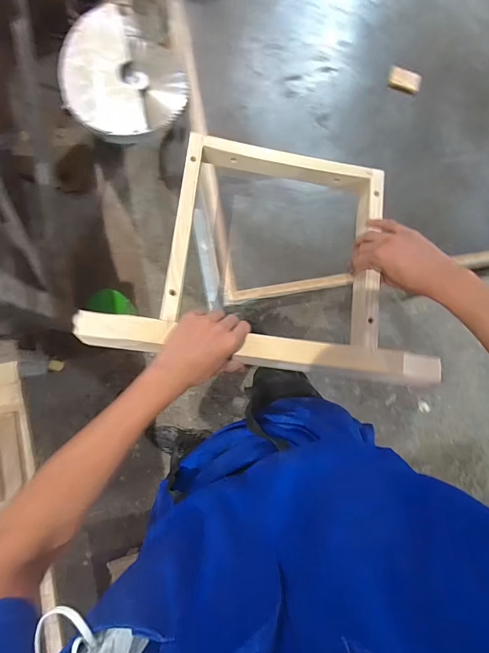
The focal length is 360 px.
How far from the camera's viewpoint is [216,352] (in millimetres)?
426

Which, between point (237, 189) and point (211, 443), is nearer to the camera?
point (211, 443)

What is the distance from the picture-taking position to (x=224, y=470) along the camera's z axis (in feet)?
1.304

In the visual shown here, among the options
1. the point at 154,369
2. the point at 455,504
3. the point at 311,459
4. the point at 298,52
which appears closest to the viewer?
the point at 455,504

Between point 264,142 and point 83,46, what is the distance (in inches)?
16.20

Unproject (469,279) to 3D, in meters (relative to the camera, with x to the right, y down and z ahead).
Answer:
(0.254, -0.053, 0.406)

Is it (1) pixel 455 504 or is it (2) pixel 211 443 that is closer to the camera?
(1) pixel 455 504

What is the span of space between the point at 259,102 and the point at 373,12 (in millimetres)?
382

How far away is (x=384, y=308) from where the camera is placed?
5.073ft

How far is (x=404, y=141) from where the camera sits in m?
0.799

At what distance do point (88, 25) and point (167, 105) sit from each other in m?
0.215

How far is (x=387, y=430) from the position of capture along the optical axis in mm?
1545

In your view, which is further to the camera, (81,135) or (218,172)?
(81,135)

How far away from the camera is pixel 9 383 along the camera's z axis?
2.029ft

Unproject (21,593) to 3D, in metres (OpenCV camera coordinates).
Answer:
(-0.196, 0.234, 0.317)

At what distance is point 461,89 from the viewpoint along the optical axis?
2.674 feet

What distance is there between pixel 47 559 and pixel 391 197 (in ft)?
2.779

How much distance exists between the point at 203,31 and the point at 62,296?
2.627 ft

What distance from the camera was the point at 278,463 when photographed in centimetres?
36.2

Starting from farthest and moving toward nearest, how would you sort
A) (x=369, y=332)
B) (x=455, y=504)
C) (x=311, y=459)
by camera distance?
(x=369, y=332) → (x=311, y=459) → (x=455, y=504)

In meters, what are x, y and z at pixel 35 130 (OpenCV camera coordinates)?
(-0.738, -0.691, 1.275)

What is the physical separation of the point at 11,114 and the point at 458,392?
2185 millimetres

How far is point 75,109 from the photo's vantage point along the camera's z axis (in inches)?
28.63
